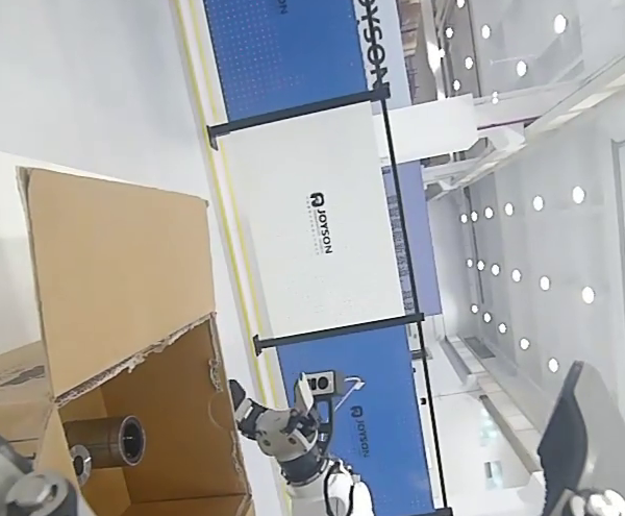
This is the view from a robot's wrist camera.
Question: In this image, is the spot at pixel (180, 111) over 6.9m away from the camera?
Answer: No

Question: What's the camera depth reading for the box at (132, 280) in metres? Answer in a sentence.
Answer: I'd say 0.36m.

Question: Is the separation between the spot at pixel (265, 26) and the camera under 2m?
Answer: No

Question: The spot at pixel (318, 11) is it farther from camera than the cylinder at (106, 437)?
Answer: Yes

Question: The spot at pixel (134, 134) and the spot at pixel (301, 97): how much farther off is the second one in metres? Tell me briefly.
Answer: 0.93m farther.

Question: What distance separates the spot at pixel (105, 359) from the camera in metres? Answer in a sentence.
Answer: I'd estimate 0.31m.

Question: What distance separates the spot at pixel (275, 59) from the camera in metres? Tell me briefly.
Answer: About 3.23m.

